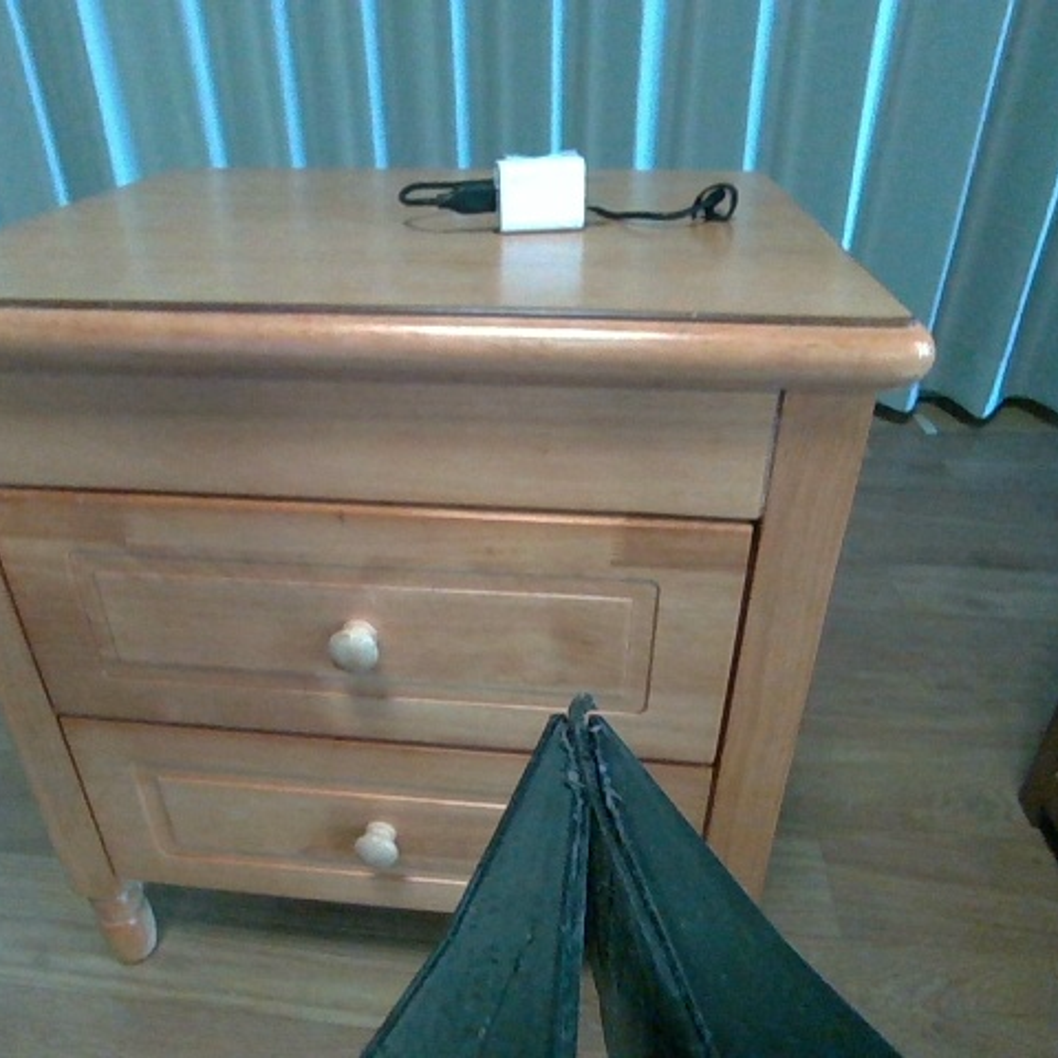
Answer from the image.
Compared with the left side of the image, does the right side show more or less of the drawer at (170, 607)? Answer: less
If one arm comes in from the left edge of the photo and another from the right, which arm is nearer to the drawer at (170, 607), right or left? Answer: left
